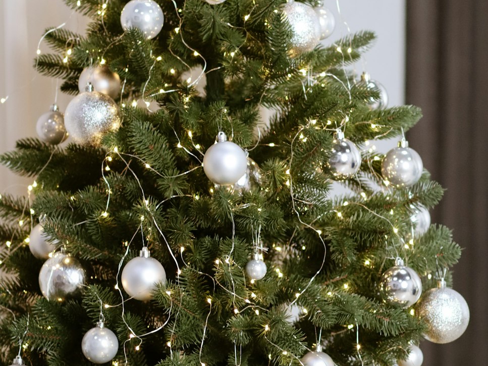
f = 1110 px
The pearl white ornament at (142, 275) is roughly 0.06 m across.
